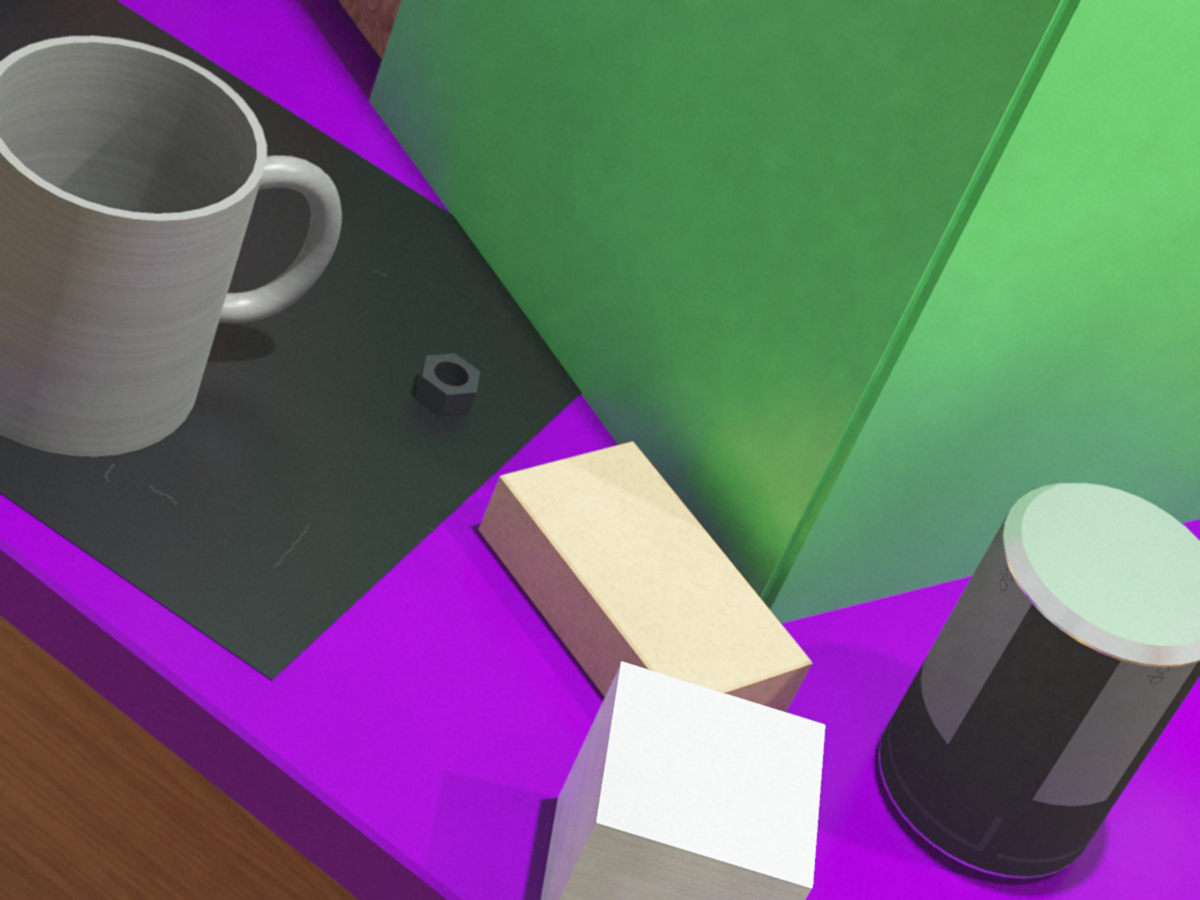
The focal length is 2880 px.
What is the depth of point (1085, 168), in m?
0.854
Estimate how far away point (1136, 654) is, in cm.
83.7
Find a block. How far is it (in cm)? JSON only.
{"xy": [687, 799], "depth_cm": 80.4}
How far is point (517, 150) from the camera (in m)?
1.023
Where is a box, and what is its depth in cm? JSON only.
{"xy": [637, 578], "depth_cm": 91.5}
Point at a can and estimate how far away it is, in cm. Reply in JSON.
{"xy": [1048, 680], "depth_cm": 85.0}
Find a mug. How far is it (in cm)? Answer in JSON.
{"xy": [121, 276], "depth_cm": 86.5}
